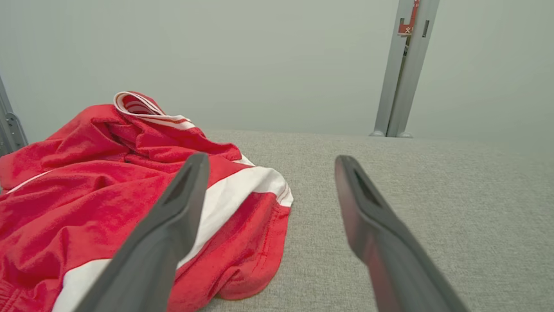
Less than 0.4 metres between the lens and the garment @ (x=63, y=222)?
yes
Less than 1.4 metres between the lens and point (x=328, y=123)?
yes
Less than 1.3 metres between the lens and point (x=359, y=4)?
yes
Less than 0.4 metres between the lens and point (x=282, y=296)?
yes
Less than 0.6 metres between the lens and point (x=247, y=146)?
yes
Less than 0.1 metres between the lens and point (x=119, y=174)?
no
